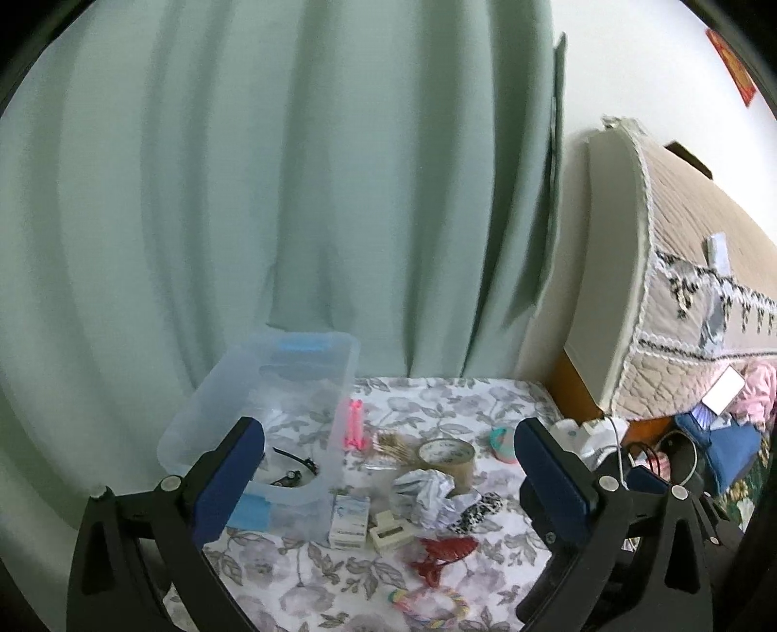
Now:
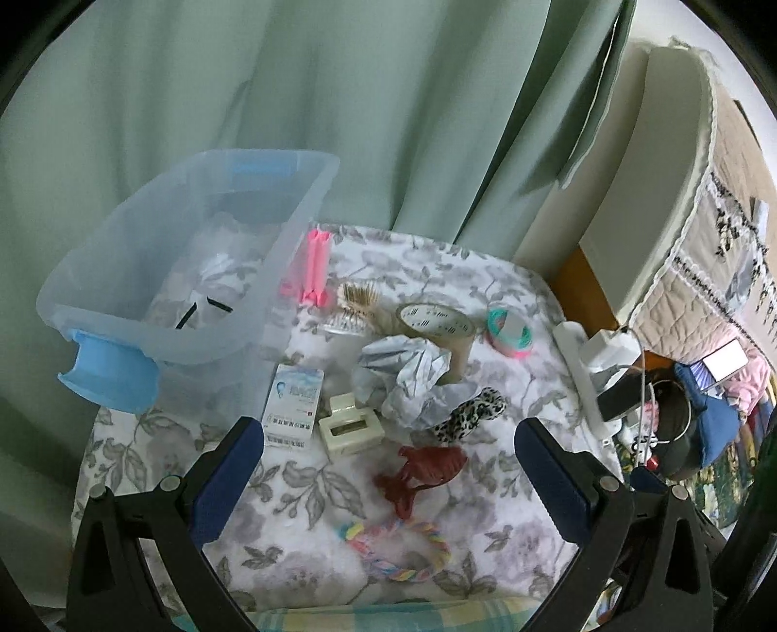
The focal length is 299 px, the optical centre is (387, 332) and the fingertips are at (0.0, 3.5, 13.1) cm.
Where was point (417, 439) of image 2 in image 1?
[440, 535]
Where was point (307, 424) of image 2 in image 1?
[361, 532]
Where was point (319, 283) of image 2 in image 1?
[358, 434]
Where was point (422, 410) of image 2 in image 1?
[437, 516]
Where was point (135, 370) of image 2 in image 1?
[256, 508]
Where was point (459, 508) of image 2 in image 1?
[475, 577]
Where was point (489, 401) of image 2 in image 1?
[489, 502]
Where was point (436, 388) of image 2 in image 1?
[446, 500]
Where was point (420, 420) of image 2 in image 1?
[438, 522]
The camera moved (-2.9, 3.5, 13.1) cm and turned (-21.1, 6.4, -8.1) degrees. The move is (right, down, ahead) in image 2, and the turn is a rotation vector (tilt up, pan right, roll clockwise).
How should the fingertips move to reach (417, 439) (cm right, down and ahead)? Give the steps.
Match in image 1: (440, 535)
Lens distortion: too large to triangulate
Depth ≈ 27.6 cm
Right of the camera ≈ 2.8 cm
Down from the camera ≈ 10.4 cm
Offset = (right, down, depth) - fingertips = (2.8, 10.4, 27.6) - (0.0, 3.5, 13.1) = (2.8, 6.9, 14.5) cm
Between the fingers? no
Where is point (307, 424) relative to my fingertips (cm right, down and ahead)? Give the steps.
Match in image 1: (361, 532)
Lens distortion: too large to triangulate
Depth ≈ 23.9 cm
Right of the camera ≈ -6.8 cm
Down from the camera ≈ 7.8 cm
Offset = (right, down, depth) - fingertips = (-6.8, 7.8, 23.9) - (0.0, 3.5, 13.1) = (-6.8, 4.3, 10.8) cm
Between the fingers? no
